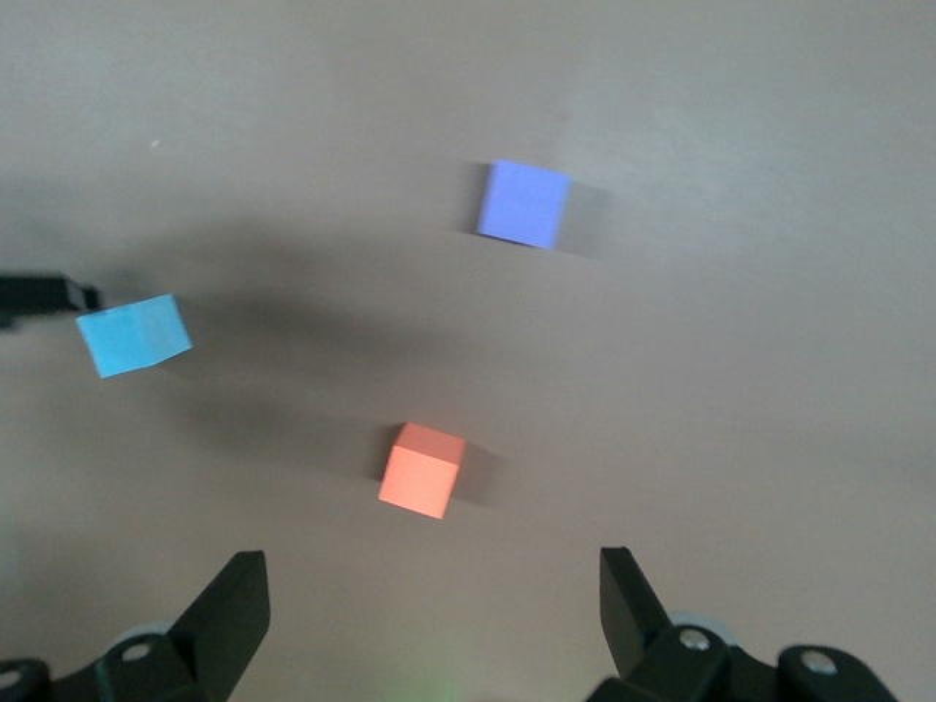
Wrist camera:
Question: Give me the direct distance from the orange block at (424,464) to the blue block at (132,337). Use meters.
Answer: roughly 0.291 meters

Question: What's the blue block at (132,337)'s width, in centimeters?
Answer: Approximately 5.7 centimeters.

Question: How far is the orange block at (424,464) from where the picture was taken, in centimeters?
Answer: Roughly 52.0 centimeters from the viewpoint.

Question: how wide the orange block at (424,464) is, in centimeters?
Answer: Close to 6.2 centimeters.

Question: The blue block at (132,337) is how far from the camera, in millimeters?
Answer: 513 millimeters.

